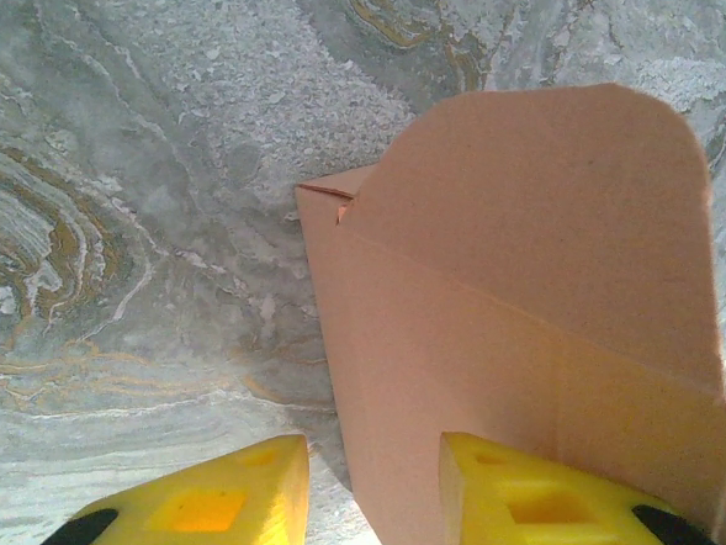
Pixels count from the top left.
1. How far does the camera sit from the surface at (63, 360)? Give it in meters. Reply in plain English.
In this image, the depth of the surface at (63, 360) is roughly 0.142 meters.
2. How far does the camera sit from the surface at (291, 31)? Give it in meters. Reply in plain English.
In this image, the depth of the surface at (291, 31) is roughly 0.155 meters.
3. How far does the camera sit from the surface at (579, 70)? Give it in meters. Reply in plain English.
In this image, the depth of the surface at (579, 70) is roughly 0.234 meters.
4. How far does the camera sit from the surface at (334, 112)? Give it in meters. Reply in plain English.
In this image, the depth of the surface at (334, 112) is roughly 0.170 meters.
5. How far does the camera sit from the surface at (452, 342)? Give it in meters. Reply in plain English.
In this image, the depth of the surface at (452, 342) is roughly 0.101 meters.
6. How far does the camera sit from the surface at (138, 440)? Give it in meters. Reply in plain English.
In this image, the depth of the surface at (138, 440) is roughly 0.161 meters.
